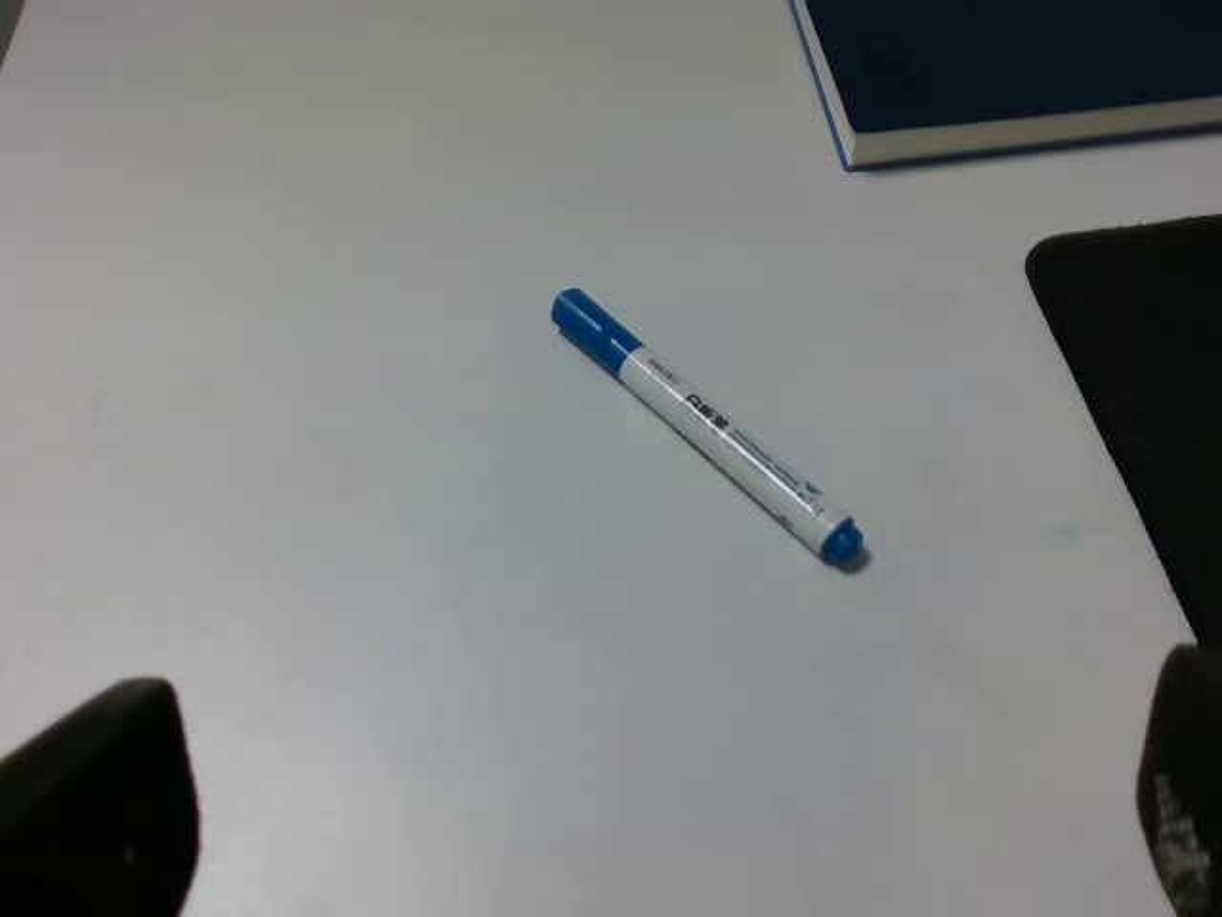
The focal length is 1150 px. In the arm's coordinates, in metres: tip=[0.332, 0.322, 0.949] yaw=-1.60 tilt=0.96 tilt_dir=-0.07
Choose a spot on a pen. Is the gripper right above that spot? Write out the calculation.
Pen: pixel (713, 426)
Spot straight below the gripper: below the image
Error right in the image ≈ 0.039 m
Error up in the image ≈ 0.172 m
Image right, in the arm's axes = (cos(yaw), sin(yaw)) = (cos(-1.60), sin(-1.60)) = (-0.029, -1.000)
Image up, in the arm's axes = (-sin(yaw), cos(yaw)) = (1.000, -0.029)
Move = error right × image right + error up × image up = 0.039 × (-0.029, -1.000) + 0.172 × (1.000, -0.029) = (0.171, -0.044) m
Target = tip + move = (0.332, 0.322) + (0.171, -0.044) = (0.503, 0.278) m
Length of the move = √(0.171² + (-0.044)²) = 0.177 m
Lined up (within 0.02 m)? 0.177 ≥ 0.02, so no
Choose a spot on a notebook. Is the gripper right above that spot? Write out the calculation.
Notebook: pixel (1012, 67)
Spot straight below the gripper: below the image
Error right in the image ≈ 0.172 m
Error up in the image ≈ 0.352 m
Image right, in the arm's axes = (cos(yaw), sin(yaw)) = (cos(-1.60), sin(-1.60)) = (-0.029, -1.000)
Image up, in the arm's axes = (-sin(yaw), cos(yaw)) = (1.000, -0.029)
Move = error right × image right + error up × image up = 0.172 × (-0.029, -1.000) + 0.352 × (1.000, -0.029) = (0.347, -0.182) m
Target = tip + move = (0.332, 0.322) + (0.347, -0.182) = (0.679, 0.140) m
Length of the move = √(0.347² + (-0.182)²) = 0.392 m
Lined up (within 0.02 m)? 0.392 ≥ 0.02, so no
